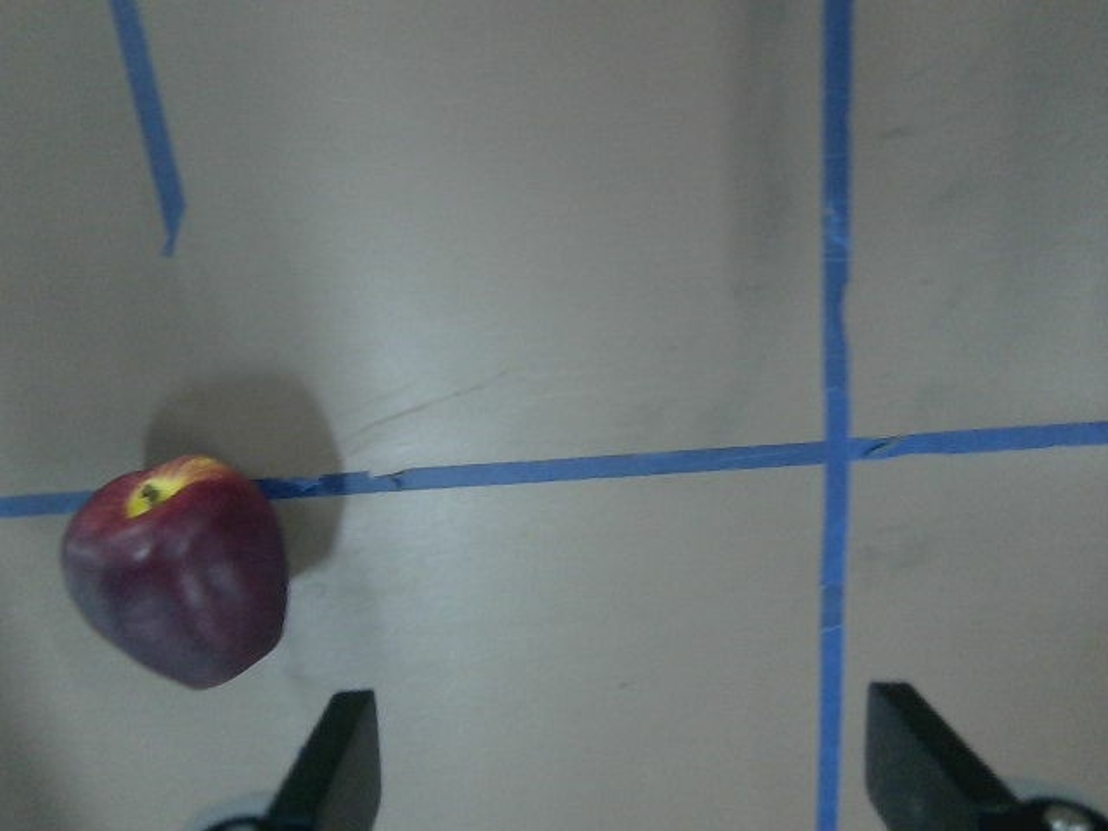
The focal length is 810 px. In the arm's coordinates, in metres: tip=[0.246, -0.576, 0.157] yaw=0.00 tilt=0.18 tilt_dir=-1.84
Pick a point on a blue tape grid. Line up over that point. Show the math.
Blue tape grid: pixel (125, 26)
Spot straight below the gripper: (607, 446)
Error right in the image: about -0.161 m
Error up in the image: about 0.153 m
Image right, in the arm's axes = (cos(yaw), sin(yaw)) = (cos(0.00), sin(0.00)) = (1.000, 0.000)
Image up, in the arm's axes = (-sin(yaw), cos(yaw)) = (0.000, 1.000)
Move = error right * image right + error up * image up = -0.161 * (1.000, 0.000) + 0.153 * (0.000, 1.000) = (-0.161, 0.153) m
Goal = tip + move = (0.246, -0.576) + (-0.161, 0.153) = (0.085, -0.423) m
Distance to move = sqrt((-0.161)^2 + 0.153^2) = 0.222 m
Lined up before the move (within 0.02 m)? 0.222 >= 0.02, so no
